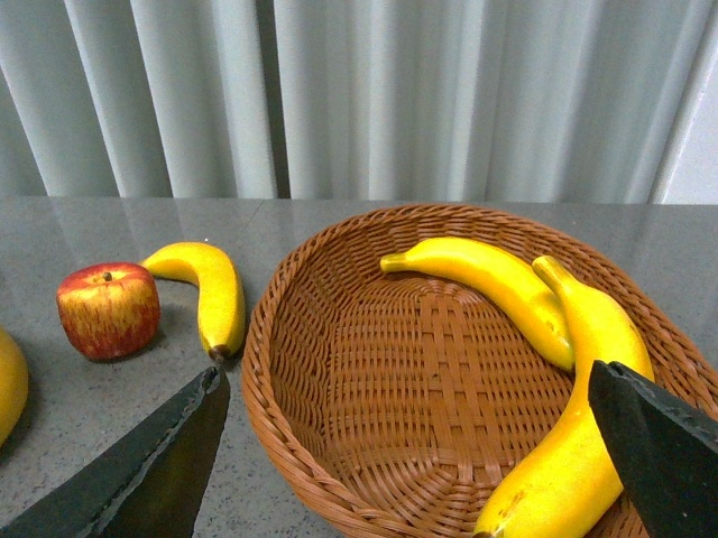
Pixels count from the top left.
**Break down the path from the hand to the curved yellow banana near (564, 484) into its three gripper-frame parts.
[a] right: 8.0 cm / down: 10.4 cm / forward: 4.4 cm
[b] left: 8.0 cm / down: 10.4 cm / forward: 4.4 cm
[c] left: 8.0 cm / up: 10.4 cm / forward: 4.4 cm
[d] right: 8.0 cm / up: 10.4 cm / forward: 4.4 cm**
a

**am i left of the brown wicker basket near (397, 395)
[a] Yes
[b] No**
a

**How big a vertical shift, in the gripper's frame, aims the gripper at the brown wicker basket?
[a] up: 14.7 cm
[b] down: 14.7 cm**
b

**Which way must you shift to be aligned with the dark red apple: left or right?
[a] left
[b] right**
a

**If the gripper moves 33 cm in the direction it points, is it still short of the dark red apple, or not?
[a] Yes
[b] No**
b

**Tell me how much farther the gripper must advance to line up with the brown wicker basket.
[a] 7.0 cm
[b] 13.9 cm
[c] 27.8 cm**
b

